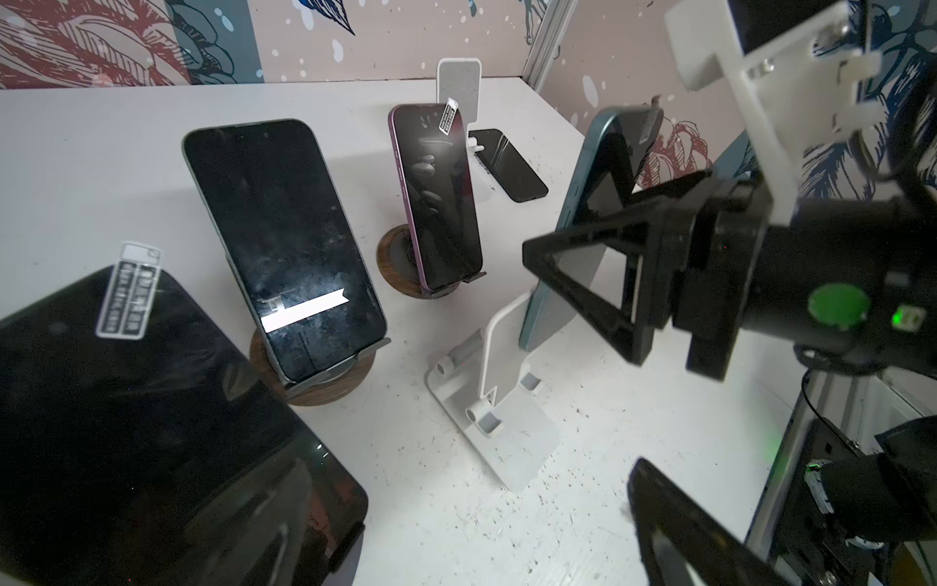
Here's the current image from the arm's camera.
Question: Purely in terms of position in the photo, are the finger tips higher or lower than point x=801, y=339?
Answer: lower

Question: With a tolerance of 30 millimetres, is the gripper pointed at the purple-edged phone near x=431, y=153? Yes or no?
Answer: no

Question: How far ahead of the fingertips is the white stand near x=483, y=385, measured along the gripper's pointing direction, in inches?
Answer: 4.2 inches

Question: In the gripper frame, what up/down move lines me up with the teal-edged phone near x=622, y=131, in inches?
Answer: up: 3.1 inches

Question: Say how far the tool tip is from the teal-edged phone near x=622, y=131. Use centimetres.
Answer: 15.5 centimetres

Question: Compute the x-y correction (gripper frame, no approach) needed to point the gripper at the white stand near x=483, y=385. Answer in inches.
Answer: right: 0.5 inches, then down: 2.6 inches

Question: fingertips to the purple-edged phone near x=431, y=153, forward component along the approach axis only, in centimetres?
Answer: 23.5 centimetres

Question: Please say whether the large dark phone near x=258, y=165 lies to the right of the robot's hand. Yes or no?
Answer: no

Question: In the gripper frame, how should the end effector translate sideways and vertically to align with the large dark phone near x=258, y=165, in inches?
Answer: left: 4.8 inches, then up: 2.3 inches

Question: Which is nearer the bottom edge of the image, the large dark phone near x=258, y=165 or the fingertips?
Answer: the fingertips

